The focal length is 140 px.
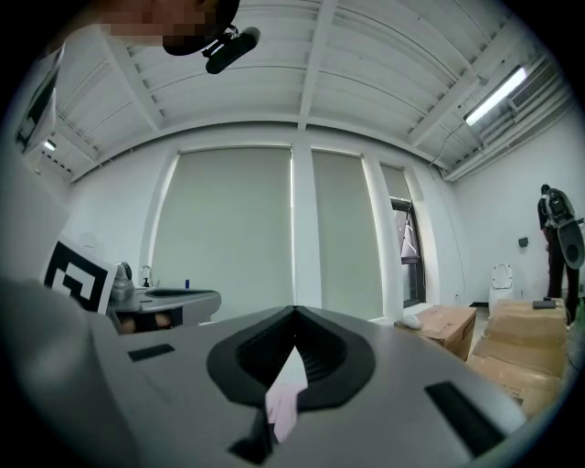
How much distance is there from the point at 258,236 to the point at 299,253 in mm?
450

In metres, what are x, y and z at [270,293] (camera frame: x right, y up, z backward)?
(-0.212, -0.530, -1.219)

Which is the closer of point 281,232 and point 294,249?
point 294,249

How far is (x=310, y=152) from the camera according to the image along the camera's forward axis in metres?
1.477

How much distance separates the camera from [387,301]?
126.6 centimetres

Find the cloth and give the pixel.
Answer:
[282, 406]

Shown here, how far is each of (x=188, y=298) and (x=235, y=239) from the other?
126.2cm

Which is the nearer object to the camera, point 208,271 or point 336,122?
point 208,271

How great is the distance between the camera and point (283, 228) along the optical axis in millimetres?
1383

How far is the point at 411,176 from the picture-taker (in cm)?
167.8

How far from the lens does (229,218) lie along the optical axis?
1.339 meters

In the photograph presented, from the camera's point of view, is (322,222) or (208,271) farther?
(322,222)

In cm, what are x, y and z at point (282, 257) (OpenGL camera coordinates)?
(-9.6, -19.7, -131.3)

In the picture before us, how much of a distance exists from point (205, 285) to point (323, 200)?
1.511 meters

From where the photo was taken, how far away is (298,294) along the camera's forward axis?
1.099 metres

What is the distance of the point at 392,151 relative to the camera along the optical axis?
163.3 cm

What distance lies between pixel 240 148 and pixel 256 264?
1.491 metres

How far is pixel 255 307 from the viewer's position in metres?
1.171
